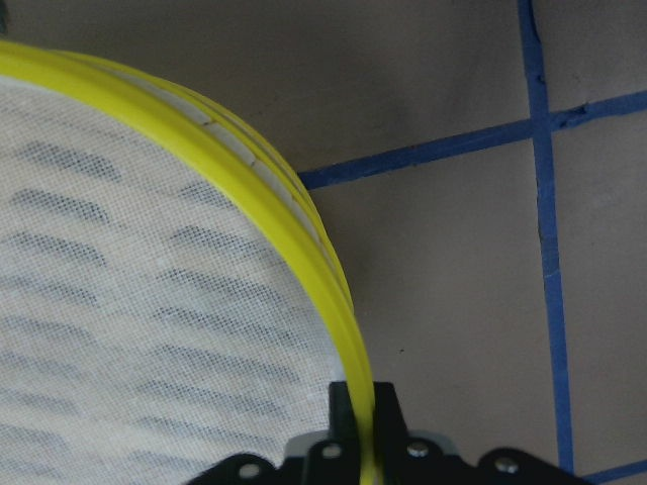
In this image, the depth of pixel (x=457, y=178) is roughly 24.6 centimetres.
The photo places pixel (x=409, y=259) at a depth of 25.6 centimetres.
Ranking pixel (x=625, y=446) and pixel (x=39, y=165) by depth, the farther comes out as pixel (x=625, y=446).
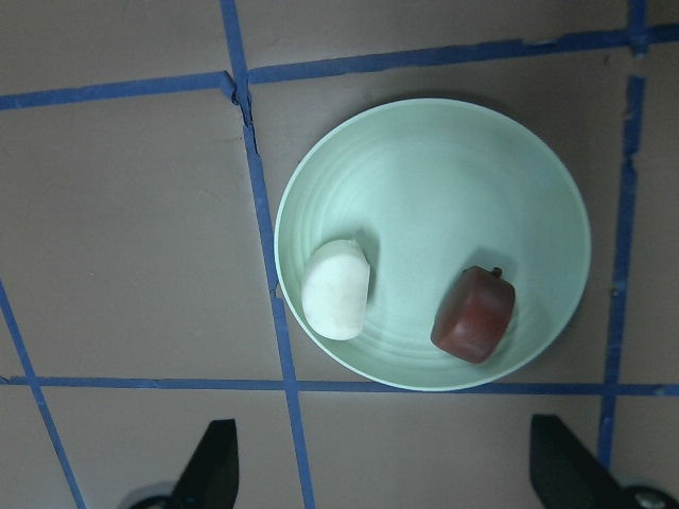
In this image, the depth of pixel (x=553, y=452) is roughly 13.0 centimetres.
The photo places pixel (x=384, y=228) at a depth of 33.8 centimetres.
Ranking pixel (x=460, y=109) and pixel (x=191, y=288) by depth, the farther comes out as pixel (x=191, y=288).
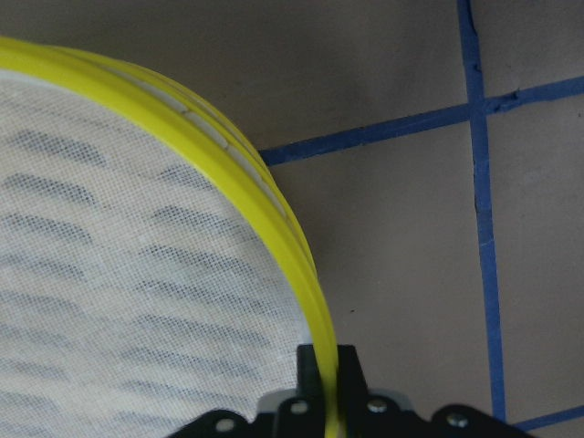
In this image, the depth of pixel (x=523, y=318) is roughly 28.7 centimetres.
The photo places pixel (x=34, y=342) at a depth of 16.7 centimetres.
Ranking pixel (x=473, y=415) and pixel (x=60, y=179) by depth, the farther comes out as pixel (x=60, y=179).
